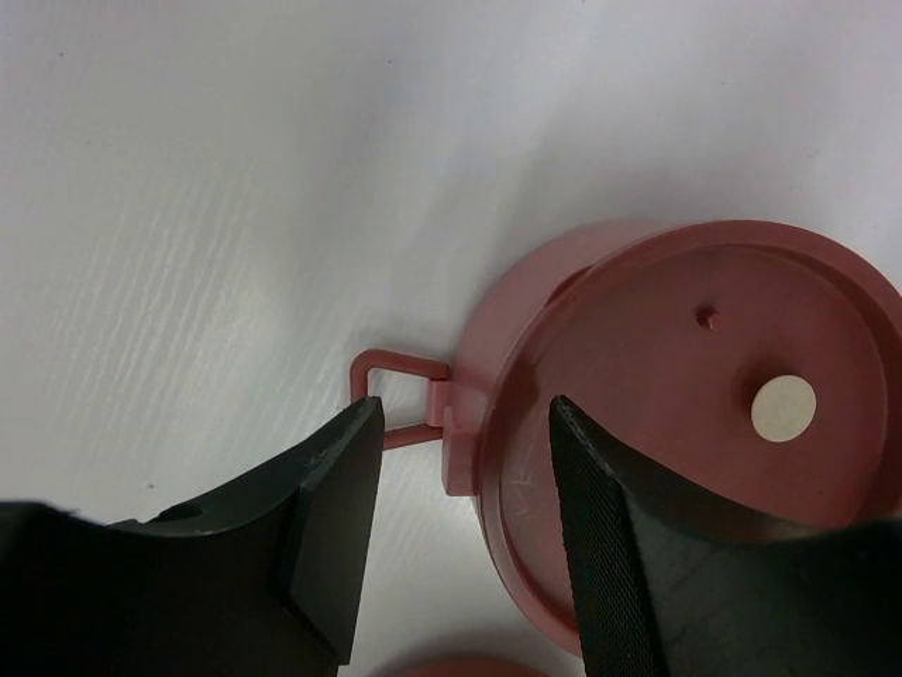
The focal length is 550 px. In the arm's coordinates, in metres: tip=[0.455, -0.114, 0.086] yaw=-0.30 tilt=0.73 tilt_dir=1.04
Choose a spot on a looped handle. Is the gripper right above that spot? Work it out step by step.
Looped handle: pixel (437, 373)
Going straight down, the gripper lands at: (430, 362)
Error right in the picture ≈ 0.002 m
Error up in the picture ≈ -0.004 m
Picture right, in the arm's axes = (cos(yaw), sin(yaw)) = (cos(-0.30), sin(-0.30)) = (0.955, -0.296)
Picture up, in the arm's axes = (-sin(yaw), cos(yaw)) = (0.296, 0.955)
Move = error right × picture right + error up × picture up = 0.002 × (0.955, -0.296) + (-0.004) × (0.296, 0.955) = (0.001, -0.004) m
Target = tip + move = (0.455, -0.114) + (0.001, -0.004) = (0.456, -0.118) m
Length of the move = √(0.001² + (-0.004)²) = 0.004 m
Lined up (within 0.02 m)? 0.004 < 0.02, so yes
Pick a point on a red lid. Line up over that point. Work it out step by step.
Red lid: pixel (665, 342)
Going straight down, the gripper lands at: (430, 362)
Error right in the picture ≈ 0.061 m
Error up in the picture ≈ 0.016 m
Picture right, in the arm's axes = (cos(yaw), sin(yaw)) = (cos(-0.30), sin(-0.30)) = (0.955, -0.296)
Picture up, in the arm's axes = (-sin(yaw), cos(yaw)) = (0.296, 0.955)
Move = error right × picture right + error up × picture up = 0.061 × (0.955, -0.296) + 0.016 × (0.296, 0.955) = (0.063, -0.003) m
Target = tip + move = (0.455, -0.114) + (0.063, -0.003) = (0.518, -0.117) m
Length of the move = √(0.063² + (-0.003)²) = 0.063 m
Already lined up (within 0.02 m)? 0.063 ≥ 0.02, so no
